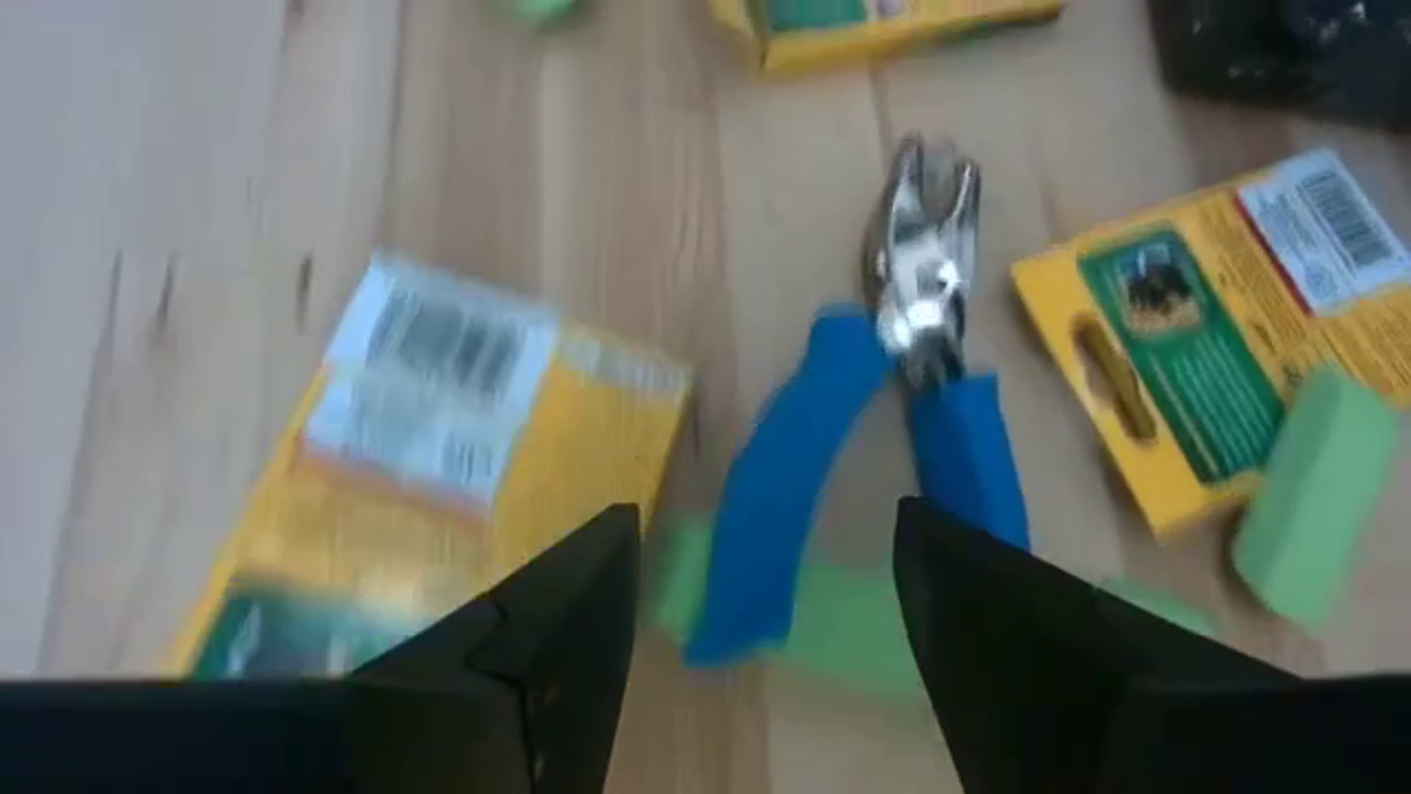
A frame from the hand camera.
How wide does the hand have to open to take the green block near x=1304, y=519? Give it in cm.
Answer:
Roughly 2.7 cm.
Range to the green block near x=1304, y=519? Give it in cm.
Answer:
Roughly 16.5 cm.
